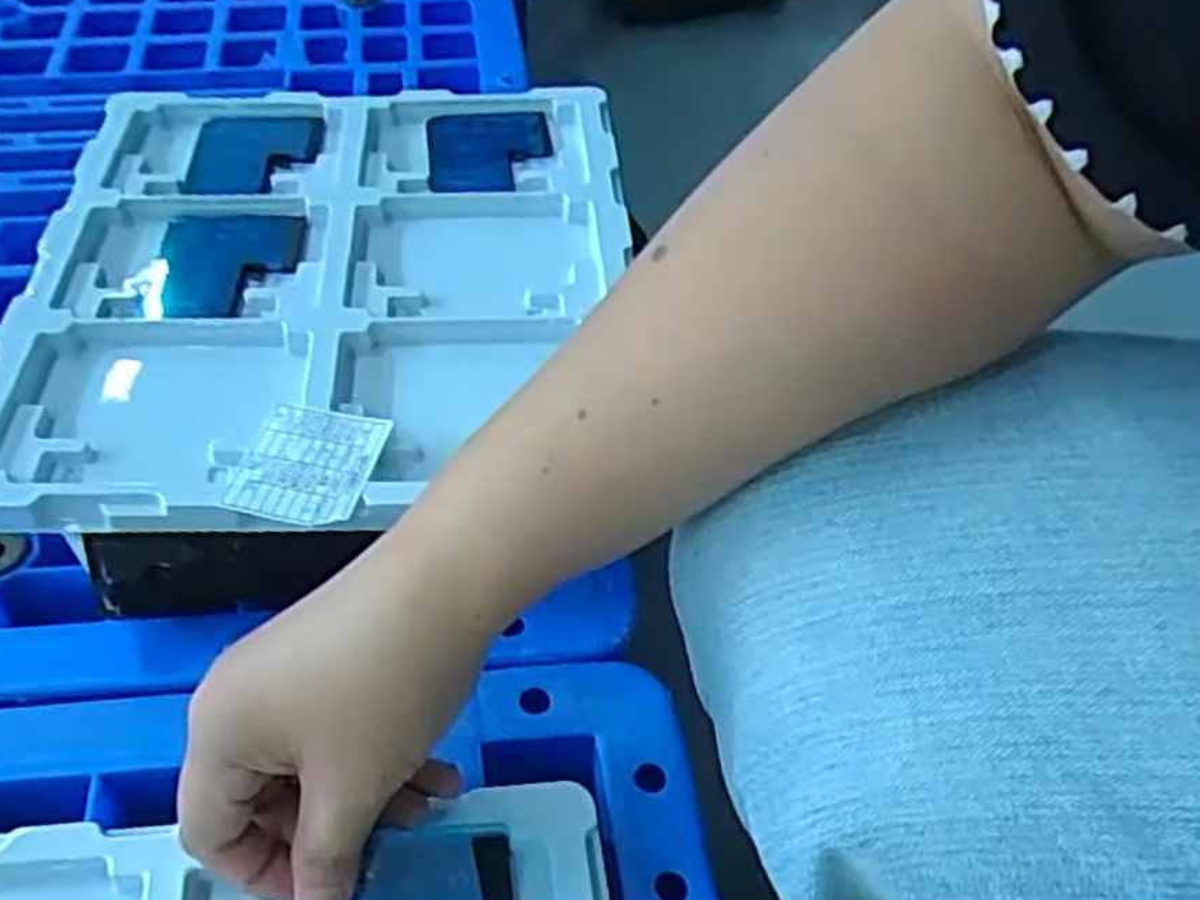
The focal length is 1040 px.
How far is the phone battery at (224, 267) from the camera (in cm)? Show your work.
Endpoints: (159, 256), (302, 256)
Physical size ≈ 6.8 cm
Apparent size = 302 - 159 = 143 px
Distance = focal length × physical size / apparent size = 1040 × 6.8 / 143 = 49.5 cm
